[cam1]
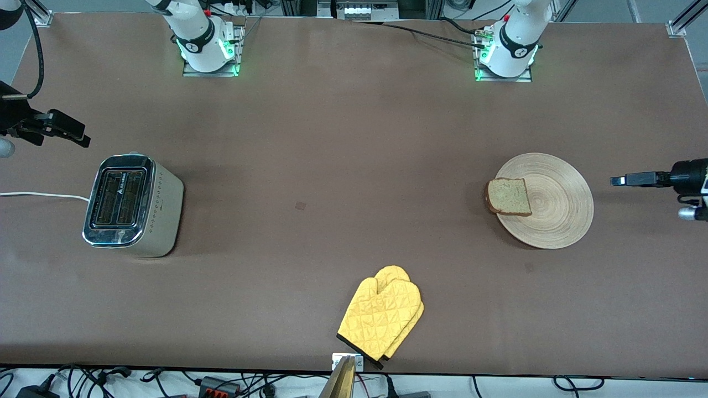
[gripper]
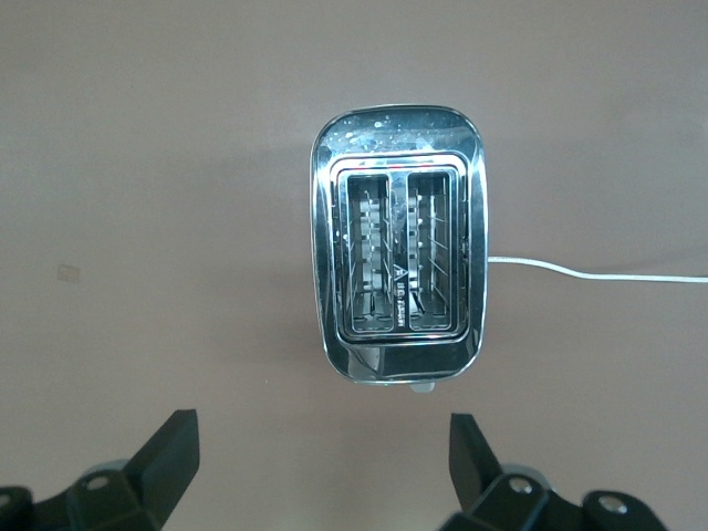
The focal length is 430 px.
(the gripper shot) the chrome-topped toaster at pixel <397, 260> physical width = 15.5 cm
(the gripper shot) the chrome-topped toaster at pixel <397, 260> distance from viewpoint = 37.9 cm
